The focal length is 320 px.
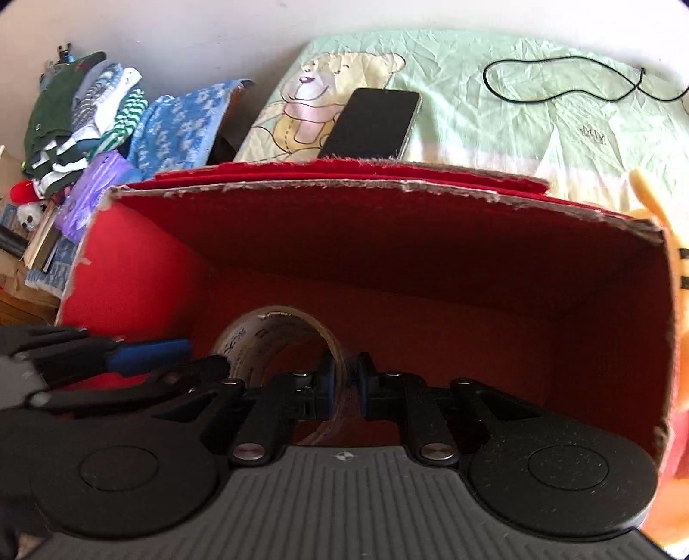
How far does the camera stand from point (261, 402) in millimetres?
77

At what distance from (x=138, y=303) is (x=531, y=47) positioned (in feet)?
1.668

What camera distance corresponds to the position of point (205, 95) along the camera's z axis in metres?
0.352

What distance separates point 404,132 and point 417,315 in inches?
6.27

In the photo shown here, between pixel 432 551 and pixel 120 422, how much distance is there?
69 mm

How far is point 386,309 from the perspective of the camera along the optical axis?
0.648 feet

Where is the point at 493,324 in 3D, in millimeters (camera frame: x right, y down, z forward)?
(88, 25, 178)

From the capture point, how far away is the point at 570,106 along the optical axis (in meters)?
0.244

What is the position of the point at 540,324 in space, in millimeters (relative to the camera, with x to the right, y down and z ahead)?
(118, 26, 169)

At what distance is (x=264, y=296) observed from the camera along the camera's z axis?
8.67 inches

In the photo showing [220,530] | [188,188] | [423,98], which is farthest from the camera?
[423,98]

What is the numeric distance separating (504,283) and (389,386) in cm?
8.2

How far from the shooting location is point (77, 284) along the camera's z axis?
0.423 ft

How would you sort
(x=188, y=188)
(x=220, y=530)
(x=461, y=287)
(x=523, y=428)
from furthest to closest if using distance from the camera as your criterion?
(x=461, y=287) → (x=188, y=188) → (x=523, y=428) → (x=220, y=530)

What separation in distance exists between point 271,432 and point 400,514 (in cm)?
3.4

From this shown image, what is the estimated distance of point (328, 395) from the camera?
0.099 metres

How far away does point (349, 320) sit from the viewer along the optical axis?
201mm

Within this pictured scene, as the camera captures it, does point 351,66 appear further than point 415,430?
Yes

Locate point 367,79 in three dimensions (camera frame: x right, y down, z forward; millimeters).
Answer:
(22, -224, 304)

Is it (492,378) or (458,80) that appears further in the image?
(458,80)

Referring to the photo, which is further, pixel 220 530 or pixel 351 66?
pixel 351 66

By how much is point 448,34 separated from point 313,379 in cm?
44.1

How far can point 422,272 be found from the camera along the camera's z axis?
0.156m
